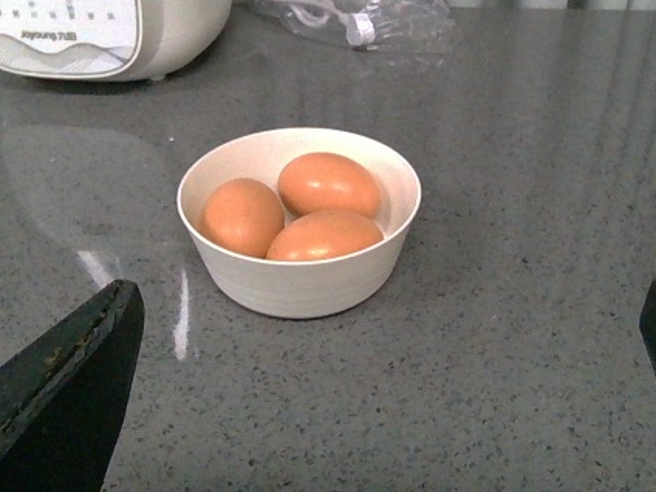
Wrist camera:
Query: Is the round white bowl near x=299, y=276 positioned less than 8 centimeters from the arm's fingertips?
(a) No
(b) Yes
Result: (a)
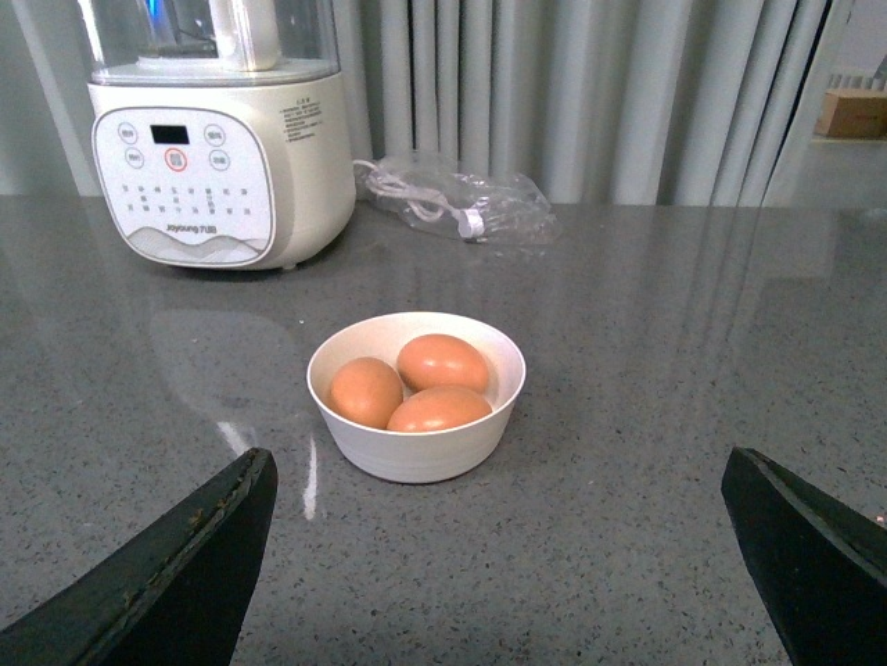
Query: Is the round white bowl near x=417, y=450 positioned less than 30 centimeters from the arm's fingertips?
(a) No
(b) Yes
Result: (b)
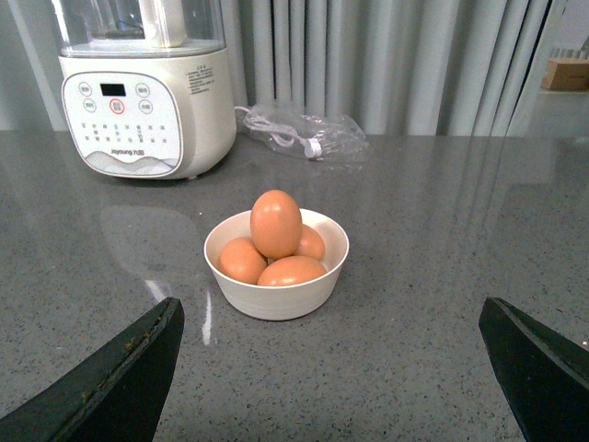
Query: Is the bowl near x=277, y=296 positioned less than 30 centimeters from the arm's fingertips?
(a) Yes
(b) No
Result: (a)
